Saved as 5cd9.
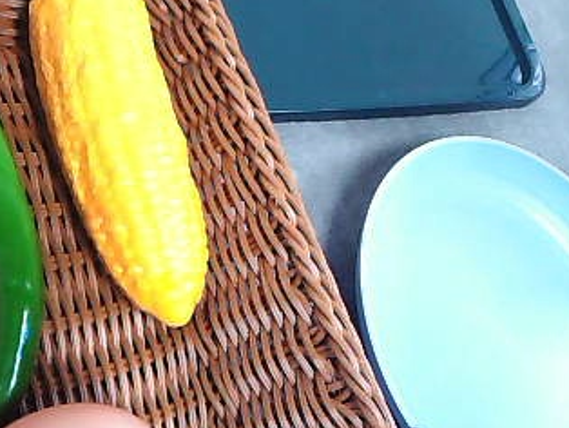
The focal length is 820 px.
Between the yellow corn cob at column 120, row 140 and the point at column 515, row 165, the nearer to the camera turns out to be the yellow corn cob at column 120, row 140.
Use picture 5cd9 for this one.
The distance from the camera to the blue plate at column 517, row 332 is 0.430 m.
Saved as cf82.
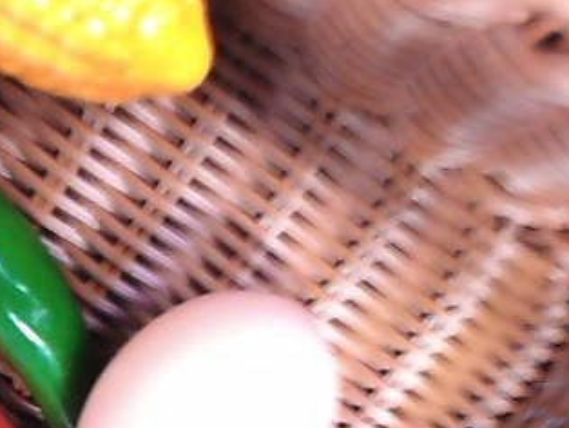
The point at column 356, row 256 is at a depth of 0.180 m.
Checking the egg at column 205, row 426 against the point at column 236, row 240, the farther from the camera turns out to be the point at column 236, row 240.
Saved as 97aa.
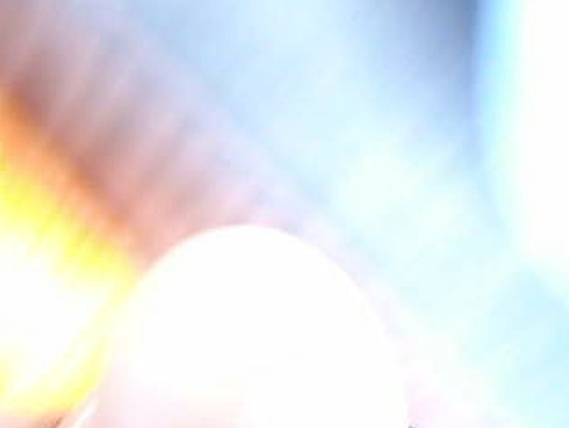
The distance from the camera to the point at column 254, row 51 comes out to 0.259 m.
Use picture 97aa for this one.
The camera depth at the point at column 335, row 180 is 0.268 m.
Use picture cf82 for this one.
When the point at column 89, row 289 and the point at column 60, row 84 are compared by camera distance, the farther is the point at column 89, row 289.
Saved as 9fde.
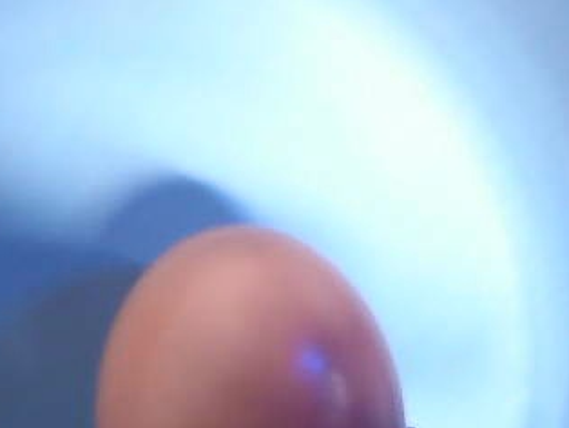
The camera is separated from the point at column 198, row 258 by 0.110 m.
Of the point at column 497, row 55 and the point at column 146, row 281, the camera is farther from the point at column 497, row 55.
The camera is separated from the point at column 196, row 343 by 0.100 m.
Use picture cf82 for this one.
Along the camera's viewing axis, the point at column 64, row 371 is 0.165 m out.
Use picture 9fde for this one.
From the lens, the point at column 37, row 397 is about 0.151 m away.
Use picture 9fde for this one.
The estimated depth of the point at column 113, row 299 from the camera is 0.157 m.
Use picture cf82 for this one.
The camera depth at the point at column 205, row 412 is 0.147 m.
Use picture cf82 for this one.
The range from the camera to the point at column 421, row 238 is 0.179 m.
